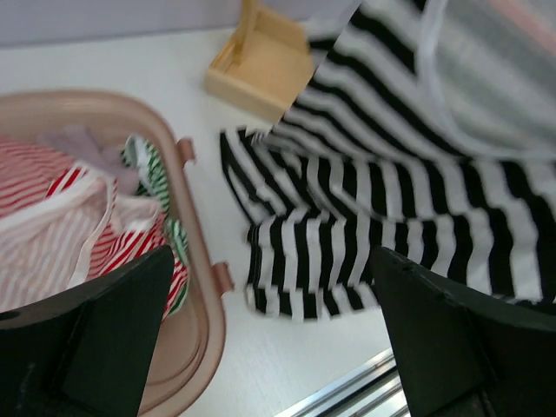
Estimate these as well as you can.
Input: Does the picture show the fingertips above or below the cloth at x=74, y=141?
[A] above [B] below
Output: [B]
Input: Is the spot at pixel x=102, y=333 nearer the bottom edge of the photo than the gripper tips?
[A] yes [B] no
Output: [A]
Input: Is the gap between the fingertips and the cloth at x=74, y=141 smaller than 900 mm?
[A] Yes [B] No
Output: [A]
